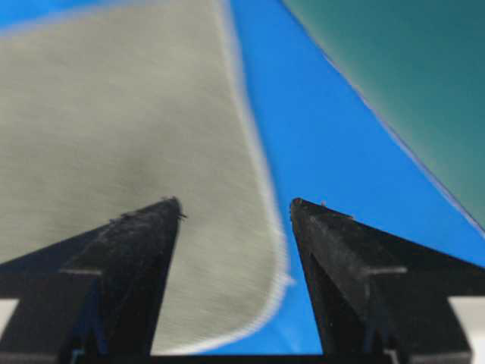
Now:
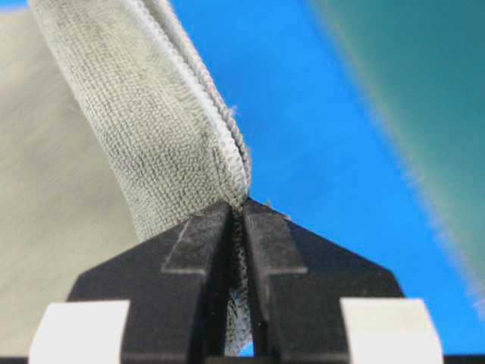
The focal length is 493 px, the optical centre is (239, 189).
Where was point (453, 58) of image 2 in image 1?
out of view
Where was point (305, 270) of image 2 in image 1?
on the gripper
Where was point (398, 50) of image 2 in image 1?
out of view
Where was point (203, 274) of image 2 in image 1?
on the gripper
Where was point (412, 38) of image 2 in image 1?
out of view
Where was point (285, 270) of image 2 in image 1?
on the gripper
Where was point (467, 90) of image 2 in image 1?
out of view
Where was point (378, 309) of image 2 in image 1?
on the gripper
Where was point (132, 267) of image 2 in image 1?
on the gripper
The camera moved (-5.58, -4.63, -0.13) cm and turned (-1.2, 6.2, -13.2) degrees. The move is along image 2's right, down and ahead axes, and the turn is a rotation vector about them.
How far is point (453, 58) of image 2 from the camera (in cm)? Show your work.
Same point in image 1: out of view, so can't triangulate
Depth by eye ≈ 33.2 cm
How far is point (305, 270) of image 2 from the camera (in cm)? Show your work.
Same point in image 1: it moves with the camera, so can't triangulate
Depth by eye ≈ 9.8 cm
